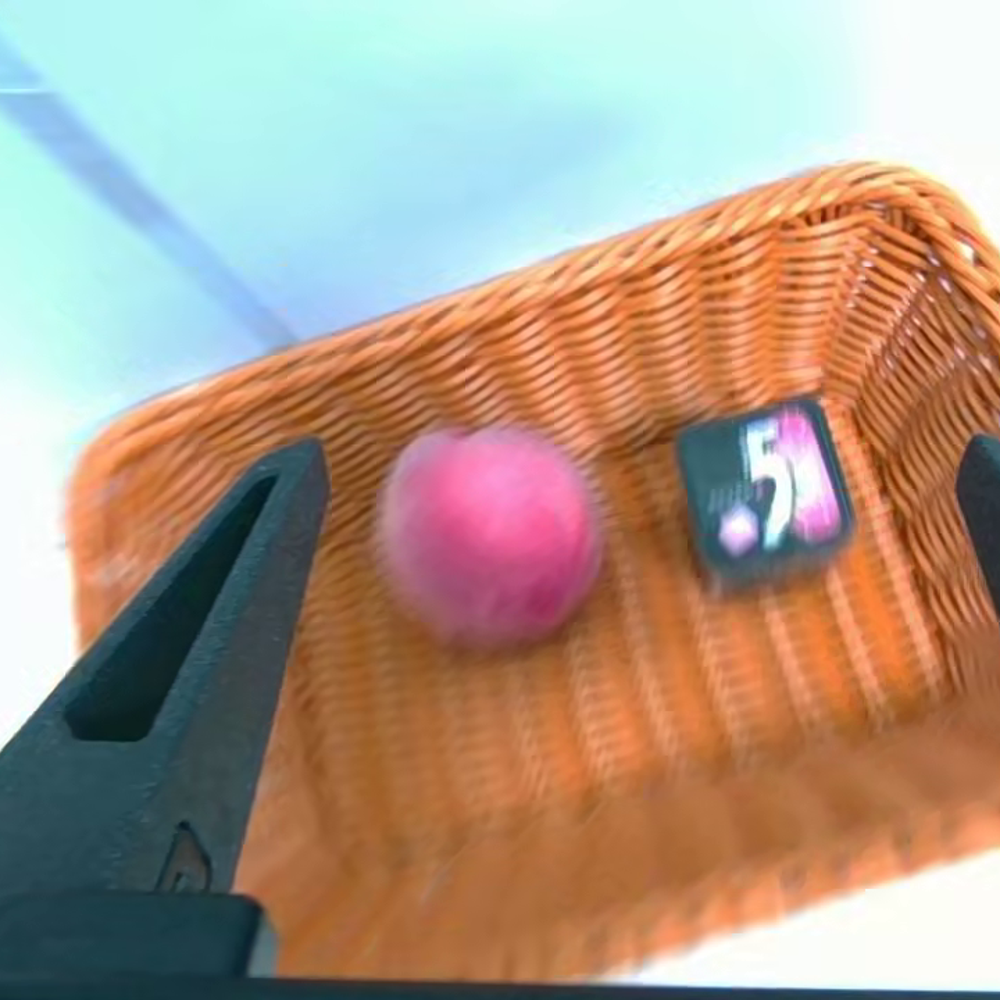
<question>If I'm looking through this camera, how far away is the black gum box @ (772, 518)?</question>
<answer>24.6 centimetres</answer>
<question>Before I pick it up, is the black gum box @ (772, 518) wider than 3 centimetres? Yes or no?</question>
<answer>yes</answer>
